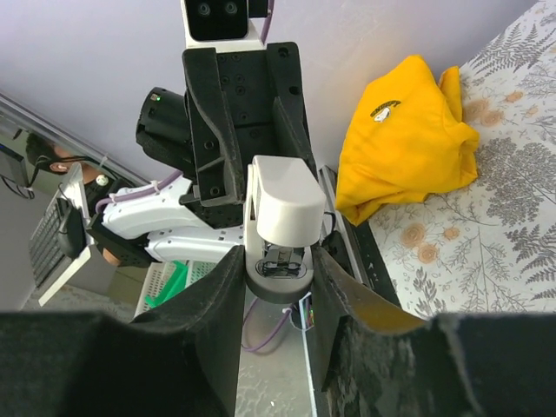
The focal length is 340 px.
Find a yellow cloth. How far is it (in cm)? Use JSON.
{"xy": [410, 147], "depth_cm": 47.5}
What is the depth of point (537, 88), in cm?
45.0
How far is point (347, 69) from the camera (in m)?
0.632
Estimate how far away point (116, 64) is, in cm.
60.7
